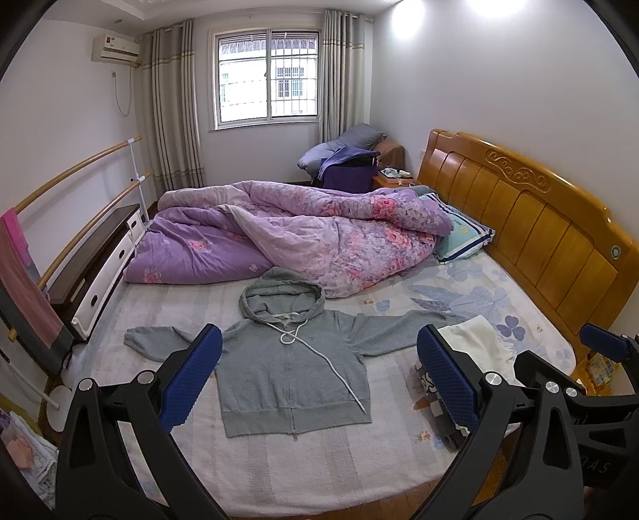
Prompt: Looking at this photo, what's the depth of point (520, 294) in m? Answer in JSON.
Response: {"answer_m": 0.93}

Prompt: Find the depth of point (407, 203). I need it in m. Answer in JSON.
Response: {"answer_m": 1.07}

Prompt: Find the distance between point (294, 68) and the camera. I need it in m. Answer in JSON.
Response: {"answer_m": 2.66}

